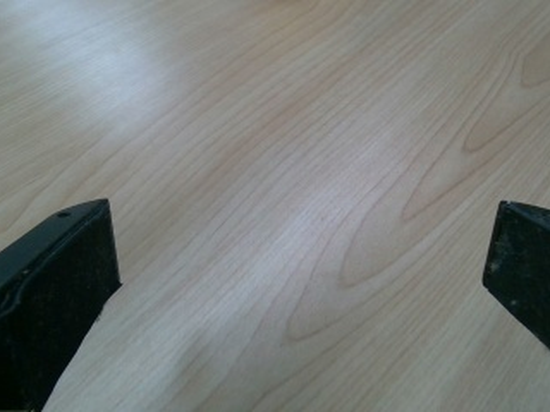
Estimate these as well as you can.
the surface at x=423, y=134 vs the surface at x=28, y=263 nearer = the surface at x=28, y=263
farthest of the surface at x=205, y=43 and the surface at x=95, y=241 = the surface at x=205, y=43
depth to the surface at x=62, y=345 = 2.7 in
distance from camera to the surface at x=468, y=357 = 5.0 in
